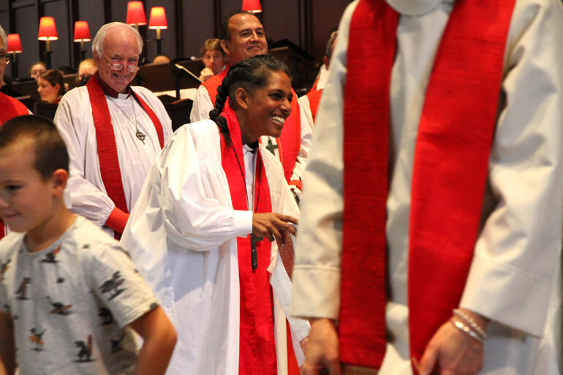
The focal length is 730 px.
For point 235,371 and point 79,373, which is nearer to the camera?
point 79,373

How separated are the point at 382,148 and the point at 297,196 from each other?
2850 millimetres

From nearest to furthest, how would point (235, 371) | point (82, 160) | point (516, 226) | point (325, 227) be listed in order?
point (516, 226) → point (325, 227) → point (235, 371) → point (82, 160)

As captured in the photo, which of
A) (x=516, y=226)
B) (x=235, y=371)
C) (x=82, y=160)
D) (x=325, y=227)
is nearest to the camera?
(x=516, y=226)

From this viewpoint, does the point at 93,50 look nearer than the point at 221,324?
No

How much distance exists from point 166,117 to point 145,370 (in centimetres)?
343

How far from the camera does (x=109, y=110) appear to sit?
461 cm

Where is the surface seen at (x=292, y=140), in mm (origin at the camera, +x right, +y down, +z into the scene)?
(77, -319, 4980)

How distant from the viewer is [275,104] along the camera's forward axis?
147 inches

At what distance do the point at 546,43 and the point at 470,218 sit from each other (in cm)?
39

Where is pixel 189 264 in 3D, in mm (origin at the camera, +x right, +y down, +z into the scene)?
(-429, 363, 3416)

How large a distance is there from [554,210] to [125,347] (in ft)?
3.31

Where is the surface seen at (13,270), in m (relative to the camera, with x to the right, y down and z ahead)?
(-0.63, 0.20, 1.72)

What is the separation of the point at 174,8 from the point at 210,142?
10.2 metres

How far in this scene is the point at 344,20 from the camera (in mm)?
1736

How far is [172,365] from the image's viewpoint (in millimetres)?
3340

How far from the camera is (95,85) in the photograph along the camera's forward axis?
4680mm

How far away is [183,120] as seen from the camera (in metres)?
7.13

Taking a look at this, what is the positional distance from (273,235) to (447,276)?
70.7 inches

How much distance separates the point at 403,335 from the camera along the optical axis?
5.02 ft

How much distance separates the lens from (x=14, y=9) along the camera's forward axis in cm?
1542

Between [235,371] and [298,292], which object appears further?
[235,371]

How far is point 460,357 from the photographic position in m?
1.43
